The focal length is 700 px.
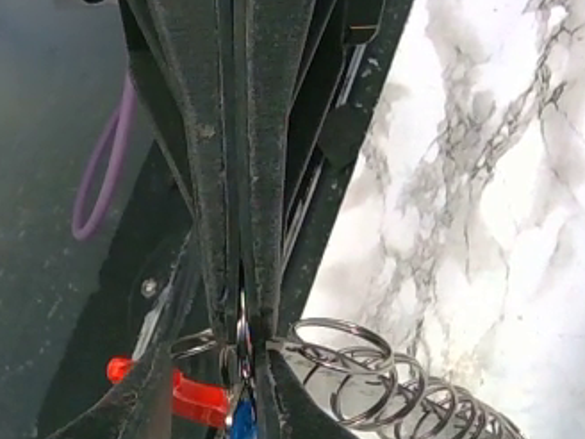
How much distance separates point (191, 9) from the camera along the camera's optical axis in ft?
0.378

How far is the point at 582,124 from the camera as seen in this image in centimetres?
37.6

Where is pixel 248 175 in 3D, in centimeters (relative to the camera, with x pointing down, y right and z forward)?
(-0.7, -0.8, 12.1)

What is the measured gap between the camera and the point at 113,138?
518 millimetres

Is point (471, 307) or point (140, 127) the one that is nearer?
point (471, 307)

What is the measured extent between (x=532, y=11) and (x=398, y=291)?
18.3 cm

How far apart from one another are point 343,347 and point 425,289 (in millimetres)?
52

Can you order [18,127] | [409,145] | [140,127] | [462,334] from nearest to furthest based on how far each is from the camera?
[462,334]
[409,145]
[140,127]
[18,127]

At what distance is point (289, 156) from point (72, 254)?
36.8 cm

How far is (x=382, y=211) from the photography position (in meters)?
0.400

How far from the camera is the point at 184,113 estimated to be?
118mm

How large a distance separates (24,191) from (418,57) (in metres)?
0.310

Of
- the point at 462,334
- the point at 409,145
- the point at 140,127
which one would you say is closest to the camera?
the point at 462,334

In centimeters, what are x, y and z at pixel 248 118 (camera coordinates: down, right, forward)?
(-1.7, -0.7, 11.9)

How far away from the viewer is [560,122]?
0.382 metres

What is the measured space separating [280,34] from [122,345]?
0.347m

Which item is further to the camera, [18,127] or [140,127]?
[18,127]

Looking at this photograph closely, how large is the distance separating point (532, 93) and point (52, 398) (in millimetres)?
340

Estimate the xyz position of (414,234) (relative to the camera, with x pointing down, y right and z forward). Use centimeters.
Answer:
(0.9, 6.6, 38.6)

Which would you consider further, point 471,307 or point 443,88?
point 443,88

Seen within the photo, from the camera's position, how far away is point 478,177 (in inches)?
15.20

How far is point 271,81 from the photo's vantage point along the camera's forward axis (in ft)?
0.387

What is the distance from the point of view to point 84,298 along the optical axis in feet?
1.508
